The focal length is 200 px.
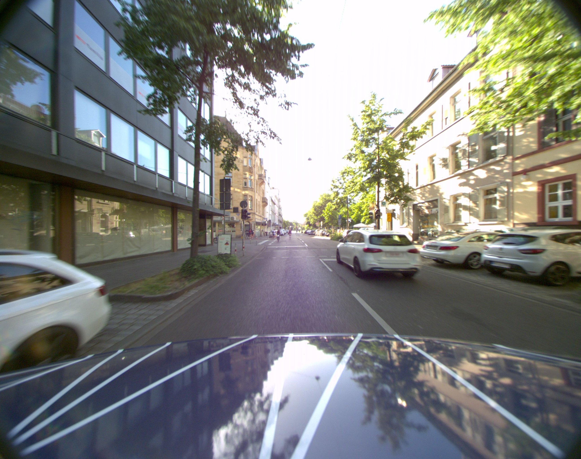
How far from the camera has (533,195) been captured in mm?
10620

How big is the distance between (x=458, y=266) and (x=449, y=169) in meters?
12.5

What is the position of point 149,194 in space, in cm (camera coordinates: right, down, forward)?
(-590, -155, 845)

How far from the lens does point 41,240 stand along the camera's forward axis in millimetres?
6223

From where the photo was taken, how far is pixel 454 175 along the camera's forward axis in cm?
1588

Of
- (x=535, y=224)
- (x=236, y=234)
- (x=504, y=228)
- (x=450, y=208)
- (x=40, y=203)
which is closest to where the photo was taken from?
(x=40, y=203)

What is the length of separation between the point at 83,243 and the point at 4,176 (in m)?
2.88

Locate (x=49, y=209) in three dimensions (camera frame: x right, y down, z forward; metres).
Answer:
(-7.44, -0.68, 6.27)

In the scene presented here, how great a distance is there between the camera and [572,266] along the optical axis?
5185mm

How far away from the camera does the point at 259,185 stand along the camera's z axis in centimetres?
4299

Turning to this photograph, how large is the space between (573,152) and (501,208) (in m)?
3.74

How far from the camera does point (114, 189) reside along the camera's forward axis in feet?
22.5

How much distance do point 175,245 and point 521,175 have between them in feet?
66.3

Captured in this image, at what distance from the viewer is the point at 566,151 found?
932 cm

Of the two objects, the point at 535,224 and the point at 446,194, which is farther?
the point at 446,194

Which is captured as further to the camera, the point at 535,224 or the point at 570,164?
the point at 535,224

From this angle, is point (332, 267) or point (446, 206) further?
point (446, 206)

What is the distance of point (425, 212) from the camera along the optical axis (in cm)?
1947

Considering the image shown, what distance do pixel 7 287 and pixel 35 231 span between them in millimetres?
6800

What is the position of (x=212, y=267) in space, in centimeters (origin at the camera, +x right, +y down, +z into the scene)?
(-260, 116, 669)

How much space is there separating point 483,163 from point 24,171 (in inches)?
827

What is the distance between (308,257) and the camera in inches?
466

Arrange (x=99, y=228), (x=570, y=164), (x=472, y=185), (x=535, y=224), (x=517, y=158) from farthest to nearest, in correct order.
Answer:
(x=472, y=185), (x=517, y=158), (x=535, y=224), (x=570, y=164), (x=99, y=228)
